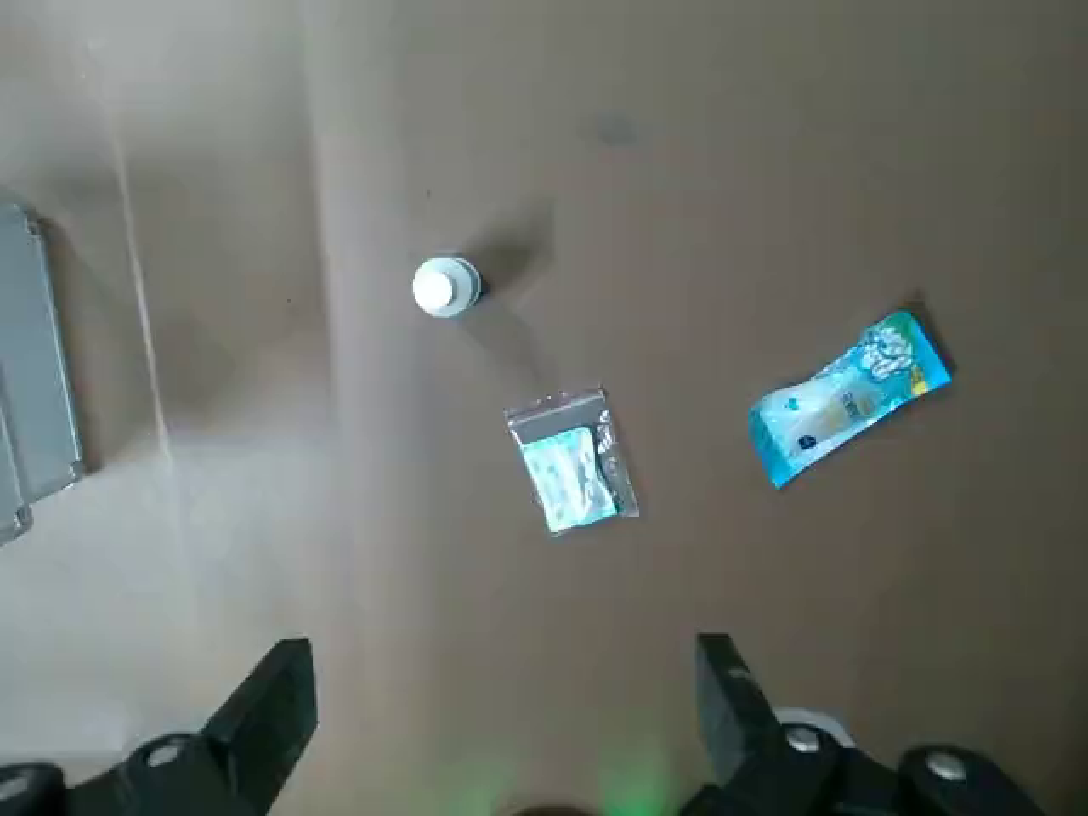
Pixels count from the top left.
Q1. Is the blue packet located at (x=799, y=424)'s width bigger than 13 cm?
A1. nope

Q2. The blue packet located at (x=799, y=424), length end to end? No need to be exact.
A2. approx. 17 cm

